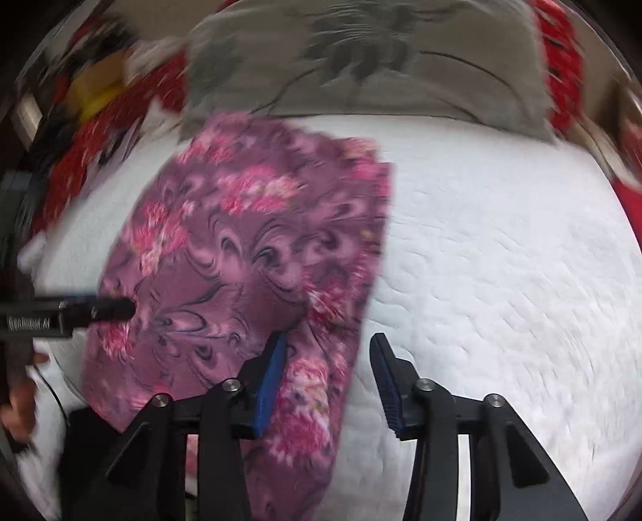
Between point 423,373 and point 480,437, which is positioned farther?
point 423,373

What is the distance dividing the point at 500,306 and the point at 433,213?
0.302 ft

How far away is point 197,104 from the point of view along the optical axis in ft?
1.074

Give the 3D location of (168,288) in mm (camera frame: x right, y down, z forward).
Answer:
(-91, 9, 123)

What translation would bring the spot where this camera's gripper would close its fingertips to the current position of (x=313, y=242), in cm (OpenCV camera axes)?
(-0.7, -5.5, 1.4)

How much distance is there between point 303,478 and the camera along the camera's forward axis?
0.090 metres

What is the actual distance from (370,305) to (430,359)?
0.052 m

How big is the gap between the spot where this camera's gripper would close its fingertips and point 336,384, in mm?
24

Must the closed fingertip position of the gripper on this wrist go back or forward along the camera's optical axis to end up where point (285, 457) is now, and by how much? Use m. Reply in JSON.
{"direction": "back", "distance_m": 0.034}

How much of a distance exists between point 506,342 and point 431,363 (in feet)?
0.186

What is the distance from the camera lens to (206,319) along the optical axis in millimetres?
118

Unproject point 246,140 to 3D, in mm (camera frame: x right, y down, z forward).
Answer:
(-72, -122, 196)

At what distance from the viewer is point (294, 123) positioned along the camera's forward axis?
302mm

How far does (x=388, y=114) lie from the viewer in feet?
0.913

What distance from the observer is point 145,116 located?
19.04 inches

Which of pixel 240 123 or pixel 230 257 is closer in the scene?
pixel 230 257

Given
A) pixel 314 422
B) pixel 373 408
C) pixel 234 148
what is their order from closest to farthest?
pixel 314 422
pixel 373 408
pixel 234 148

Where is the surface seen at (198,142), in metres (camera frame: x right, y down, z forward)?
(-0.123, -0.128, 0.195)

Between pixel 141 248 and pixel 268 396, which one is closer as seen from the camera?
pixel 268 396

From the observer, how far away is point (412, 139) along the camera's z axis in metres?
0.241

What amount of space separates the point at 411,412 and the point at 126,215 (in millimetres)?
385

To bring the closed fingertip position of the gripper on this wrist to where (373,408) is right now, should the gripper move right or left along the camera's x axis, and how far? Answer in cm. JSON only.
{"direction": "right", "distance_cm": 2.7}

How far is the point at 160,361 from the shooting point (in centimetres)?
10.9

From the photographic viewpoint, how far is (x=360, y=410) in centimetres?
12.7

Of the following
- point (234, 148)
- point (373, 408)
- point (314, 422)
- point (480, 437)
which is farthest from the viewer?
point (234, 148)

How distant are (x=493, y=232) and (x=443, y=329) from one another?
0.097 m

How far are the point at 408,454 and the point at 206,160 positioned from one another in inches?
10.39
